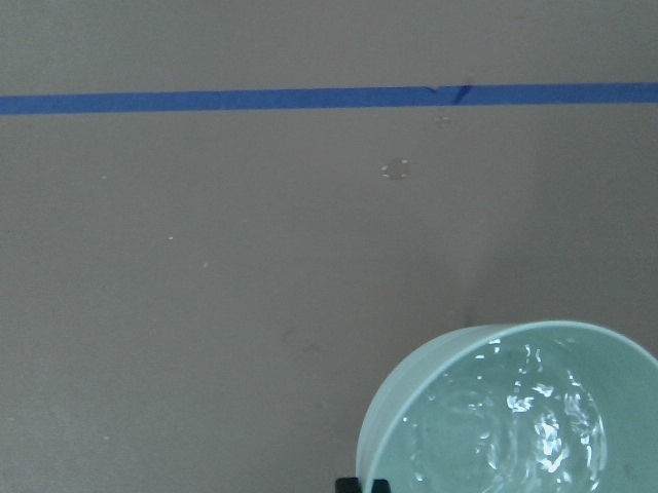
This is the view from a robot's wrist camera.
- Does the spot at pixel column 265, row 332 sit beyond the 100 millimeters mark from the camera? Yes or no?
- Yes.
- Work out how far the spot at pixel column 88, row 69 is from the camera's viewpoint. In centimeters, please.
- 25 centimeters.
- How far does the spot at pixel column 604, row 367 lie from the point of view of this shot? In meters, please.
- 0.20 meters.
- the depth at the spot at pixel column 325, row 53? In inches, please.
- 9 inches.
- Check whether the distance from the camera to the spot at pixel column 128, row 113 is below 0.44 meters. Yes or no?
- Yes.
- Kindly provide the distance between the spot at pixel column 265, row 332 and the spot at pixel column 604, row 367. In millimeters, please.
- 157 millimeters.
